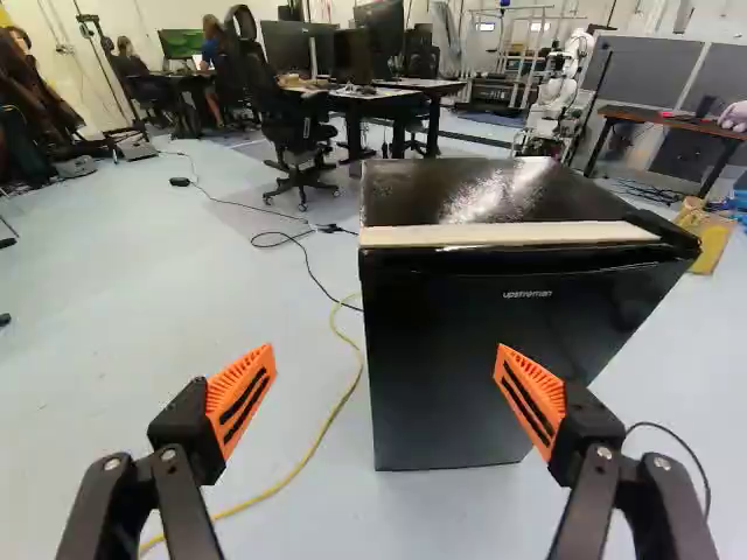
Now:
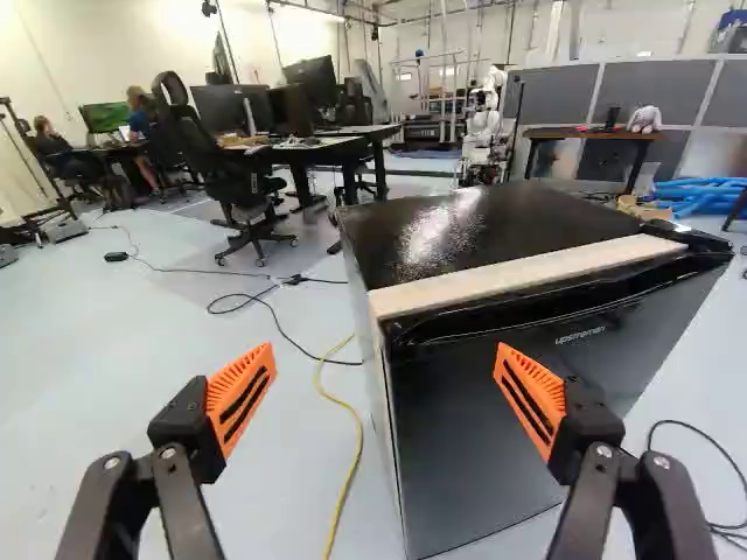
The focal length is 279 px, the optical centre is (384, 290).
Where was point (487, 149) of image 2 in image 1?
[555, 122]
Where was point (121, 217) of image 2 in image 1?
[187, 145]
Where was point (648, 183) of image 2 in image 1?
[727, 189]
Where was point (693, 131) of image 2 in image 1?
out of view
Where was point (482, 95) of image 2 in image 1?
[561, 59]
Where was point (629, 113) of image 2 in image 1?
[724, 105]
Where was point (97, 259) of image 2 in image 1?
[163, 181]
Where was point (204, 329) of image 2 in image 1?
[245, 260]
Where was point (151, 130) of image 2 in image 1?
[220, 61]
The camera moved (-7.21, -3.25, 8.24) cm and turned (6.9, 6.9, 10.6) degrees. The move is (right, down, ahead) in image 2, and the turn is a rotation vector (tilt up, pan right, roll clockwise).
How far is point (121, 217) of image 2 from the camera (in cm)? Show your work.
Match in image 1: (187, 145)
Lens distortion: small
With the camera's turn undone = (187, 145) rotated by (-6.9, -6.9, -10.6) degrees = (121, 216)
Disparity in y = 216 − 217 = -1 px, too small to triangulate
Depth ≈ 366.0 cm
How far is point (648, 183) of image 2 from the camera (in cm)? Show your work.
Match in image 1: (727, 189)
Lens distortion: too large to triangulate
Depth ≈ 250.3 cm
